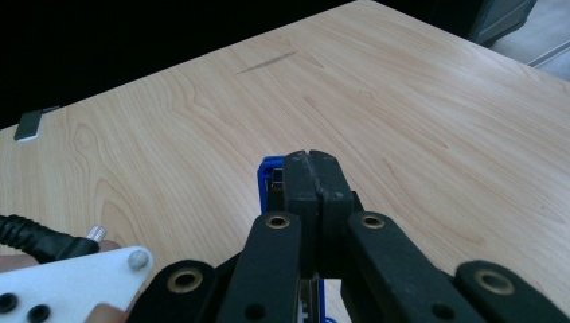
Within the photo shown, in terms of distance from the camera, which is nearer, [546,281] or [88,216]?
[546,281]

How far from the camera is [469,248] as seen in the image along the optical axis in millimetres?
209

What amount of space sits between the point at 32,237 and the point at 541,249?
0.287m

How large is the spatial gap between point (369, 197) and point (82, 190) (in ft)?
0.829

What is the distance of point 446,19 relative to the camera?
132.2cm

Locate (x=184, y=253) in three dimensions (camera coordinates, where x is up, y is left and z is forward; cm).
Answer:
(-6.9, 7.4, 21.8)

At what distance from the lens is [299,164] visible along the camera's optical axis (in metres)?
0.096

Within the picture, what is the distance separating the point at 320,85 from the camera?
342mm

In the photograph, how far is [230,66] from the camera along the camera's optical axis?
1.244 feet

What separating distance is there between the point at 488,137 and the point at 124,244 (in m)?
0.334

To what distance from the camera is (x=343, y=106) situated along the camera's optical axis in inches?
12.41

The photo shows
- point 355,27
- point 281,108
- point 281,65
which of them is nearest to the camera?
point 281,108

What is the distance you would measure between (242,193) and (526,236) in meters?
0.218

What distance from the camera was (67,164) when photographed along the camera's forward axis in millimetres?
283

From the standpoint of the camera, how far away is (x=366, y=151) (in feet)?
0.895

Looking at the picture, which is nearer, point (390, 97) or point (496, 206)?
point (496, 206)

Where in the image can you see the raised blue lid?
[269,176]

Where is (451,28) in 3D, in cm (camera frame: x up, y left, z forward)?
(60.8, -76.6, 133.3)
